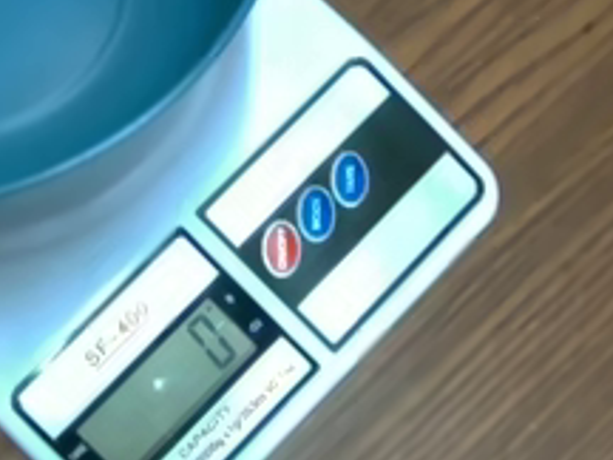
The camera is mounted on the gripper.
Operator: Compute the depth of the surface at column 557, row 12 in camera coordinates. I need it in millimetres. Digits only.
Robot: 315
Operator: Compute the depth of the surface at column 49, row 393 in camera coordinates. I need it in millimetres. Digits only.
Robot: 241
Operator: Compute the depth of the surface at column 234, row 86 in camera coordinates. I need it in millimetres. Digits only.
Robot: 267
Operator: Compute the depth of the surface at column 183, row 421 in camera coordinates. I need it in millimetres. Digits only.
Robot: 248
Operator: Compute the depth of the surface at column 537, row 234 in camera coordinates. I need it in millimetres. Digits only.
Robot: 296
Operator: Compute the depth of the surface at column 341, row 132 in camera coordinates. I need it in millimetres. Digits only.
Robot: 272
